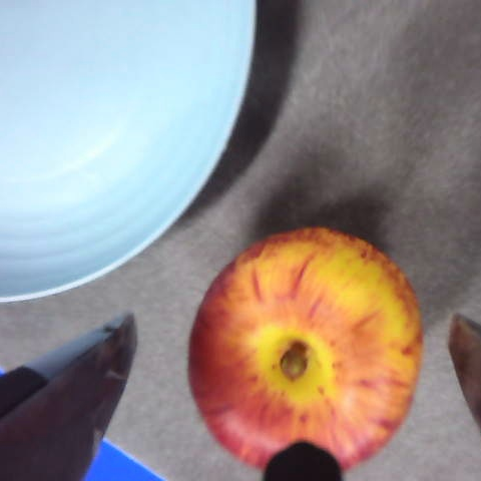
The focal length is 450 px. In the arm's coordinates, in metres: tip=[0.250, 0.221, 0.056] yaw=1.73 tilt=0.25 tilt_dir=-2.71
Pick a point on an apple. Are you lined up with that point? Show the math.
Apple: at (306, 338)
Going straight down, the gripper lands at: (295, 326)
Error right in the image ≈ 0.003 m
Error up in the image ≈ 0.002 m
Image right, in the arm's axes = (cos(yaw), sin(yaw)) = (cos(1.73), sin(1.73)) = (-0.159, 0.987)
Image up, in the arm's axes = (-sin(yaw), cos(yaw)) = (-0.987, -0.159)
Move = error right × image right + error up × image up = 0.003 × (-0.159, 0.987) + 0.002 × (-0.987, -0.159) = (-0.002, 0.003) m
Target = tip + move = (0.250, 0.221) + (-0.002, 0.003) = (0.248, 0.224) m
Length of the move = √((-0.002)² + 0.003²) = 0.004 m
Lined up (within 0.02 m)? 0.004 < 0.02, so yes
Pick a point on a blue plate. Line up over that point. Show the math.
Blue plate: at (105, 102)
Going straight down, the gripper lands at: (295, 326)
Error right in the image ≈ -0.075 m
Error up in the image ≈ 0.071 m
Image right, in the arm's axes = (cos(yaw), sin(yaw)) = (cos(1.73), sin(1.73)) = (-0.159, 0.987)
Image up, in the arm's axes = (-sin(yaw), cos(yaw)) = (-0.987, -0.159)
Move = error right × image right + error up × image up = -0.075 × (-0.159, 0.987) + 0.071 × (-0.987, -0.159) = (-0.058, -0.085) m
Target = tip + move = (0.250, 0.221) + (-0.058, -0.085) = (0.192, 0.136) m
Length of the move = √((-0.058)² + (-0.085)²) = 0.103 m
Lined up before moving (within 0.02 m)? 0.103 ≥ 0.02, so no
